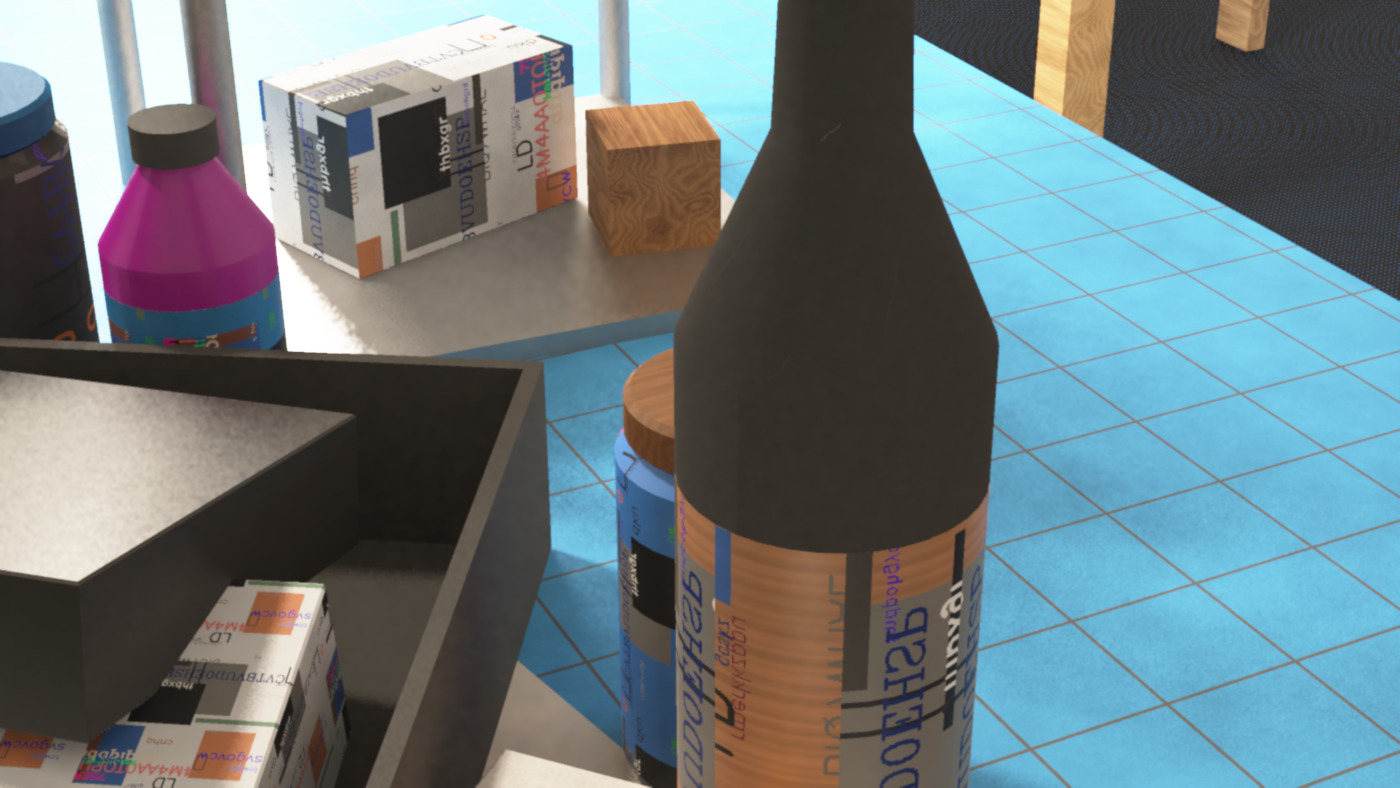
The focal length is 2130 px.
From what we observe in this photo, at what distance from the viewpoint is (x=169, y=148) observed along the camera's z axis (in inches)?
28.55

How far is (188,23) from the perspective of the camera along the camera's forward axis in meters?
0.772

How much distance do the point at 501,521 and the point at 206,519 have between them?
0.115 meters

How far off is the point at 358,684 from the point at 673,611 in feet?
0.454

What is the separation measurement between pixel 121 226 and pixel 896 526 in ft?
1.198

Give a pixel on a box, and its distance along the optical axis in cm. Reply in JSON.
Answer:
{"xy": [419, 142], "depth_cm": 94.0}

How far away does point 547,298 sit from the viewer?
36.41 inches

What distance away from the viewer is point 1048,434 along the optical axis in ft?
2.748

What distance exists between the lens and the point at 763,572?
0.489 m

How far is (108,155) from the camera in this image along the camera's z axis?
110.1 centimetres

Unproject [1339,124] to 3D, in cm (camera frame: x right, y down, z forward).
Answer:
(101.6, -42.8, 338.2)

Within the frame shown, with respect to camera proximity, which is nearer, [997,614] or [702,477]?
[702,477]

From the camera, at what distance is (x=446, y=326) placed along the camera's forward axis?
2.956 ft

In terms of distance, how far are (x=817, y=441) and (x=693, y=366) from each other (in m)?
0.035

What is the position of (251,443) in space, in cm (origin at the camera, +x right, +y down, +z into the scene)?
(-13.1, 1.4, 62.4)

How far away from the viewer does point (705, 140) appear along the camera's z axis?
948 millimetres

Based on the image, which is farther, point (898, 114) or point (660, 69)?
point (660, 69)

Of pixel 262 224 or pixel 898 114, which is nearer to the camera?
pixel 898 114
